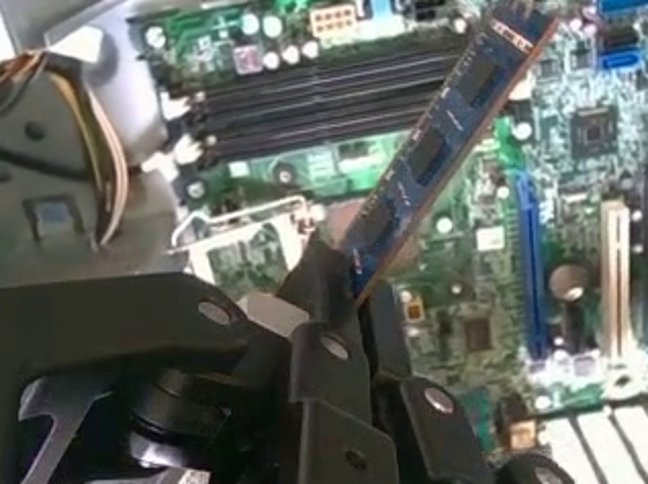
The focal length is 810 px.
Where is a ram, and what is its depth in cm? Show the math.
Position in the image: (446, 137)
Edges: (350, 261), (528, 9)
Apparent size = √((528 - 350)² + (261 - 9)²) = 309 px
Real size ≈ 5.3 cm
Depth = focal length · real size / apparent size = 810 · 5.3 / 309 = 13.9 cm
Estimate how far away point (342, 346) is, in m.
0.123
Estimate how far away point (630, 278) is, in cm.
40.9
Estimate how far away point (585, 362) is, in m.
0.436
